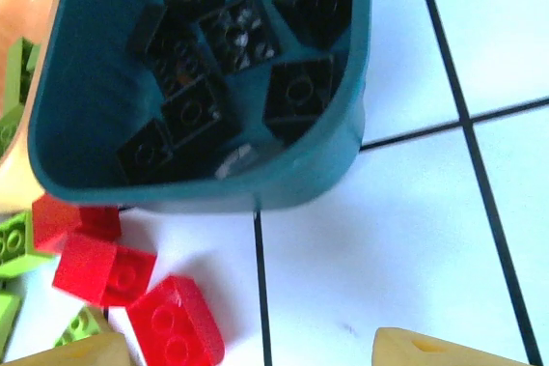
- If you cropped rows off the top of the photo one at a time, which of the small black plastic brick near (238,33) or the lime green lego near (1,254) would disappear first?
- The small black plastic brick
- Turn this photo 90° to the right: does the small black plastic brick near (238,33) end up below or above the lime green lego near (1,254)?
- Below
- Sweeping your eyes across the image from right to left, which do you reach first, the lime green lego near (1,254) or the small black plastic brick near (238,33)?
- The small black plastic brick
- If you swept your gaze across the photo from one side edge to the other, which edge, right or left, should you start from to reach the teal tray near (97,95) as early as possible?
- Left
